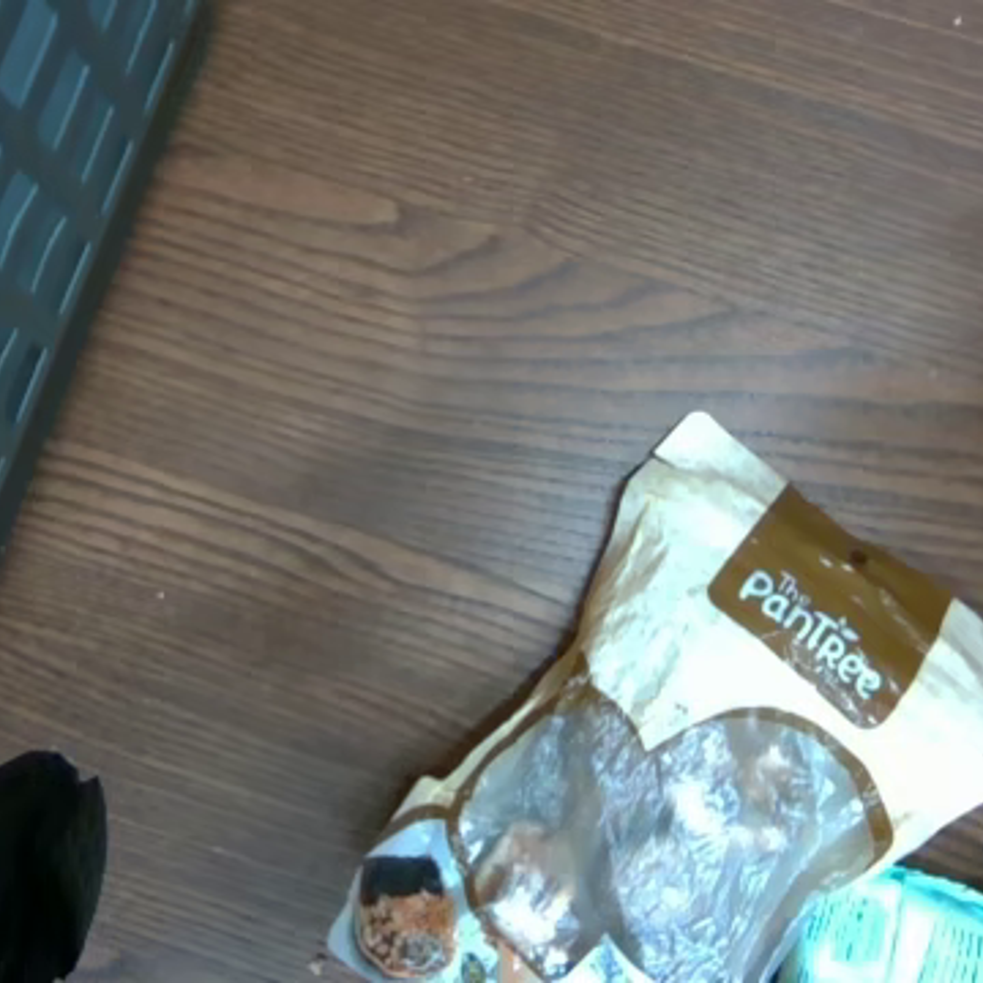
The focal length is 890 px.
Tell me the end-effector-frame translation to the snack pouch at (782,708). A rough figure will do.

3in to the right / 5in down / 6in forward

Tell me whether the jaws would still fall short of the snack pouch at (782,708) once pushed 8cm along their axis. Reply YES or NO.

YES

